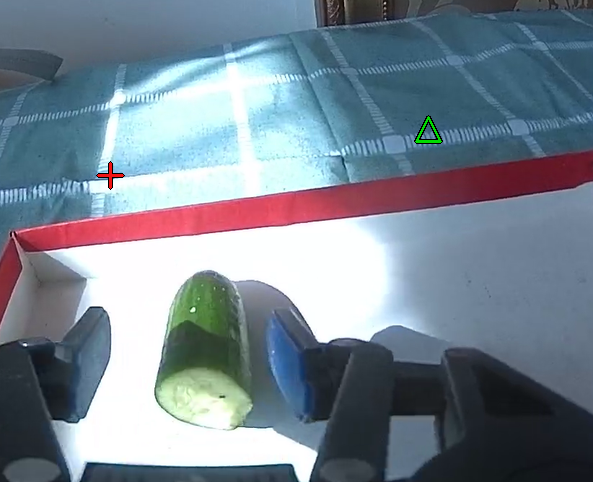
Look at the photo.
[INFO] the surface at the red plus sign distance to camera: 32 cm
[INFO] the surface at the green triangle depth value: 33 cm
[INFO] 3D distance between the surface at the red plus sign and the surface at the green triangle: 20 cm
